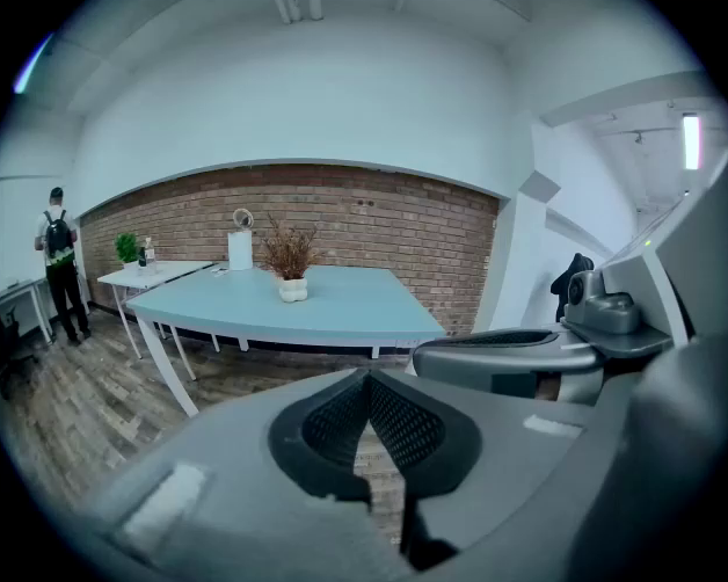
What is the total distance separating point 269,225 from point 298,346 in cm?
93.8

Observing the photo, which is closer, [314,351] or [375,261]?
[375,261]

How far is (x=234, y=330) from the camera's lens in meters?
0.42

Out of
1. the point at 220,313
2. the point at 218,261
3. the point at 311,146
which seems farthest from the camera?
the point at 218,261

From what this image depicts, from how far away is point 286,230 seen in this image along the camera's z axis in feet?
3.50

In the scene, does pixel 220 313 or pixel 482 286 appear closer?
pixel 220 313

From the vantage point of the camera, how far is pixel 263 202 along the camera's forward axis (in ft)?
3.25

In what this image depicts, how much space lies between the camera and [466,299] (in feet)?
4.50

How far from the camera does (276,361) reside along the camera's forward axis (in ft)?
4.03

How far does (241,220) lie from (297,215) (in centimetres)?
35.5

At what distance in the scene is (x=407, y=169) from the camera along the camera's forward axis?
919mm

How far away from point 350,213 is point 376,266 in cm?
39.1

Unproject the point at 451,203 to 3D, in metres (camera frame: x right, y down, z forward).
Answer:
(0.634, -0.631, 1.105)

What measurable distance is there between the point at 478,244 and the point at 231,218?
6.089 ft

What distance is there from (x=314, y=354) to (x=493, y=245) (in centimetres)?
173.2

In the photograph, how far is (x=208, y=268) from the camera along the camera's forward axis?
2.822 feet

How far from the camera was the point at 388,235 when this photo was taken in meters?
1.15

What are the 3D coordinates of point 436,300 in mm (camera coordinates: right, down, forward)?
(578, 81, 1338)

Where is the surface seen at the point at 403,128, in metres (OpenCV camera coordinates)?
(0.243, -0.987, 0.809)

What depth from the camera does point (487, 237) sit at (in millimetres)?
1211

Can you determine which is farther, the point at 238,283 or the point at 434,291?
the point at 434,291

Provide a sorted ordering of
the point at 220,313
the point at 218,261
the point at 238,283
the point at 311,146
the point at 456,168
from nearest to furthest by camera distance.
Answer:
the point at 220,313, the point at 238,283, the point at 311,146, the point at 456,168, the point at 218,261

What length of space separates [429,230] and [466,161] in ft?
1.78
